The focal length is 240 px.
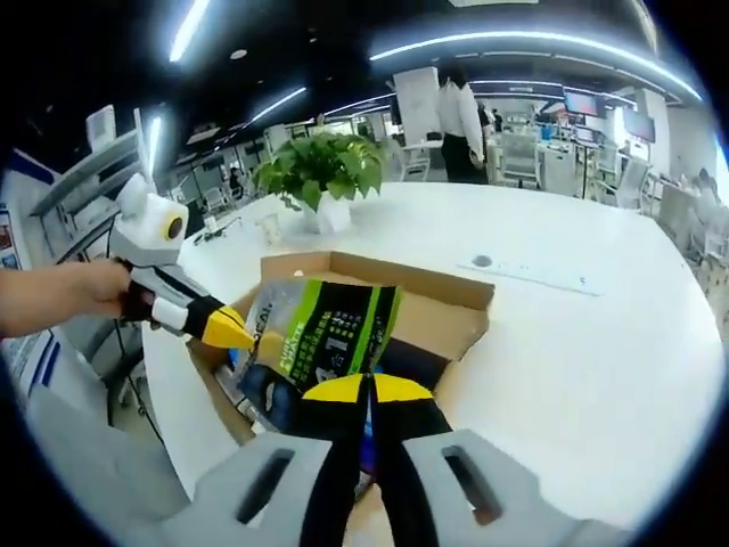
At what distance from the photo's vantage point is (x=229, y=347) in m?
0.176

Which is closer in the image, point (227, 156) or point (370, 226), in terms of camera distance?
point (370, 226)

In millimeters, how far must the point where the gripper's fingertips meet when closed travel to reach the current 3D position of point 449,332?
123

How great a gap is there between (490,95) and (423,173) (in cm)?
436.5

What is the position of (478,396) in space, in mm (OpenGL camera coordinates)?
(125, -139, -217)

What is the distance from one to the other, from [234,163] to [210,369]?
6.827 meters

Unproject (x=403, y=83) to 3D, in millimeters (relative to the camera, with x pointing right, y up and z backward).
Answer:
(872, 4205, -4189)

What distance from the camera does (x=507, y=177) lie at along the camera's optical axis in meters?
2.408

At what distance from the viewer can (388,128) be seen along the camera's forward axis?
504.8 centimetres

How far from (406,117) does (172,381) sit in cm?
579.5

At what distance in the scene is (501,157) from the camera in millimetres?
2365

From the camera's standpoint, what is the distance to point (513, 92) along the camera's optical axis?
12.596ft

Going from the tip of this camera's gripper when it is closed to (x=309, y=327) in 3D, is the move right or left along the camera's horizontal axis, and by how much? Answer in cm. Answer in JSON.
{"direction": "left", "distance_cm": 5.0}

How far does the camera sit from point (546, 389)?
19.0cm

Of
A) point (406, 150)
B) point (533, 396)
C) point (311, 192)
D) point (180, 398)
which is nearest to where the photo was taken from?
point (533, 396)

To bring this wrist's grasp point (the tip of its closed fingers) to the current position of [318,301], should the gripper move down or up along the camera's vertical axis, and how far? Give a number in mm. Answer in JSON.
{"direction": "up", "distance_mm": 33}

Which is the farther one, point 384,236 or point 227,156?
point 227,156

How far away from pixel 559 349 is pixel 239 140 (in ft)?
23.633

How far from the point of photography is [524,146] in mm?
2088

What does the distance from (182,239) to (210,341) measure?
11.3 centimetres

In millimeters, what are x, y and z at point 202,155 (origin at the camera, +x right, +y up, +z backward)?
(-4365, 3060, -4809)

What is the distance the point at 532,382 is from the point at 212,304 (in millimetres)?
348

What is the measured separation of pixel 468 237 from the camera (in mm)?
516

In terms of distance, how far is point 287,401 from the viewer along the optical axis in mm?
140

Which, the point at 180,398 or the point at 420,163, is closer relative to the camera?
the point at 180,398

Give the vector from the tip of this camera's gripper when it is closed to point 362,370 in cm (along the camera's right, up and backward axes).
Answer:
(-1.3, 0.0, 0.3)

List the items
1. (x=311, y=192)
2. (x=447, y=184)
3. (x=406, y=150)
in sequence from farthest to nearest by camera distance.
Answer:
1. (x=406, y=150)
2. (x=447, y=184)
3. (x=311, y=192)
